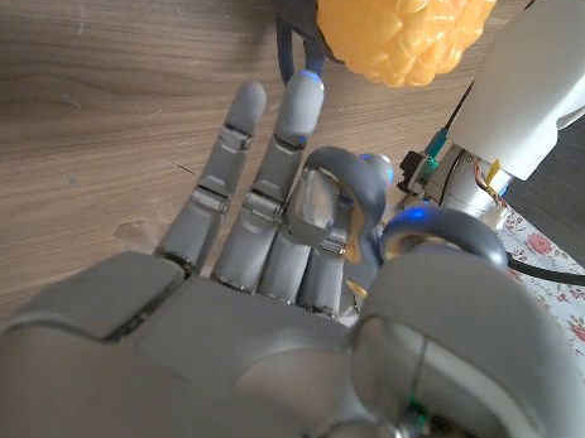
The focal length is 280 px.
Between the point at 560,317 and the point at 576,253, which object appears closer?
the point at 560,317

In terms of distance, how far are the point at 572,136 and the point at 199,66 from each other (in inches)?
82.51

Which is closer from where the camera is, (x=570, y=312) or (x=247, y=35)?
(x=247, y=35)

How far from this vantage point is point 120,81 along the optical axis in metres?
0.25

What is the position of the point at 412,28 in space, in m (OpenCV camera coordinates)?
(0.059, -0.086, 0.139)

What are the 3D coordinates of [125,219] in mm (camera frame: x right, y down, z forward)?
(-196, 1, 335)

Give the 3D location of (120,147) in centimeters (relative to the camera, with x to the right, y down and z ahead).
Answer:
(-16.8, -6.5, 28.2)

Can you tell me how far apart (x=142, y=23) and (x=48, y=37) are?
6.4 centimetres

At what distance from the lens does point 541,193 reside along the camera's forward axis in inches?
66.44

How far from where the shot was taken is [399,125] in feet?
1.58

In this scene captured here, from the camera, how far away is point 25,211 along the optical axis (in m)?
0.28

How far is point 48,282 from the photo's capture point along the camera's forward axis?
13.31 inches

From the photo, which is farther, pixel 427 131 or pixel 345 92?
pixel 427 131

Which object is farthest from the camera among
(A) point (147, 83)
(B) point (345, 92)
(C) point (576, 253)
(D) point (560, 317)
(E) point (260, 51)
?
(C) point (576, 253)

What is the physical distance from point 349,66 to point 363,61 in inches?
1.02

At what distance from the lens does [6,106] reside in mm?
223

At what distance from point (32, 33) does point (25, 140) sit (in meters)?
0.08

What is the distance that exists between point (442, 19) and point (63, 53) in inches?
10.25

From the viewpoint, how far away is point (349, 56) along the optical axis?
6.99 inches

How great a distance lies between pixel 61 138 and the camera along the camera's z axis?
0.829ft

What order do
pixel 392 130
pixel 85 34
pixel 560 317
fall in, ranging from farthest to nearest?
pixel 560 317
pixel 392 130
pixel 85 34

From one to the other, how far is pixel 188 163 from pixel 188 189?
0.04 m

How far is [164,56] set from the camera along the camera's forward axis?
25.3cm
